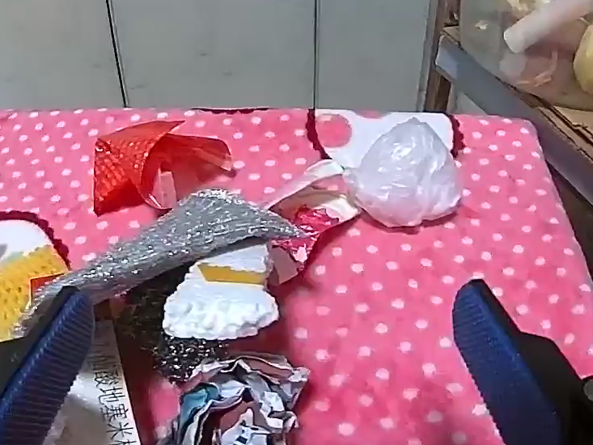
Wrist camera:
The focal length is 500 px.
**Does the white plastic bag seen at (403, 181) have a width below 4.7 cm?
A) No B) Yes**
A

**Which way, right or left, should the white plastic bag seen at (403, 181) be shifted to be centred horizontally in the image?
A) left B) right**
A

